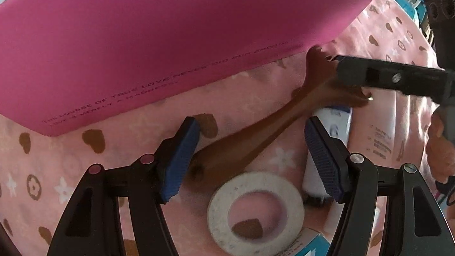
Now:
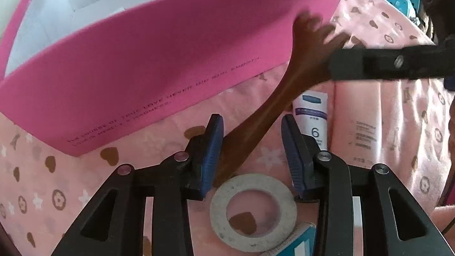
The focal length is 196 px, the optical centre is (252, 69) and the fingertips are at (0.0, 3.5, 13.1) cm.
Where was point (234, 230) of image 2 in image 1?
[236, 236]
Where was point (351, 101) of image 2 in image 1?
[371, 106]
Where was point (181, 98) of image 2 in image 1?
[188, 78]
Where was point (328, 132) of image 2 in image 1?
[348, 137]
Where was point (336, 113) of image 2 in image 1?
[356, 117]
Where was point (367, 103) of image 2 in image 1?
[385, 110]
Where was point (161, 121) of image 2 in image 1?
[161, 103]
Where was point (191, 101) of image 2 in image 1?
[199, 82]
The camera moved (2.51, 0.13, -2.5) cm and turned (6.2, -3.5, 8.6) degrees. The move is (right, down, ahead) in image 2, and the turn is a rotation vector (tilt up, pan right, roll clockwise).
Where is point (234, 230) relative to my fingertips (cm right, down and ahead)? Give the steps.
Match in image 1: (236, 236)
Lens distortion: too large to triangulate
Estimated depth ~ 10.0 cm
Right of the camera ~ -1.3 cm
Down from the camera ~ 11.0 cm
From the fingertips = (right, down, depth) - fingertips = (-1.3, 11.0, 10.0) - (0.0, 3.5, 13.1) = (-1.3, 7.5, -3.1) cm
If I closed now, would that point be between the fingertips? no
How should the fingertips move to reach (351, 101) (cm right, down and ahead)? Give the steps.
Match in image 1: (371, 106)
Lens distortion: too large to triangulate
Estimated depth ~ 16.1 cm
Right of the camera ~ 8.9 cm
Down from the camera ~ 2.9 cm
From the fingertips = (right, down, depth) - fingertips = (8.9, 2.9, 16.1) - (0.0, 3.5, 13.1) = (8.9, -0.6, 3.0) cm
If I closed now, would that point be between the fingertips? no
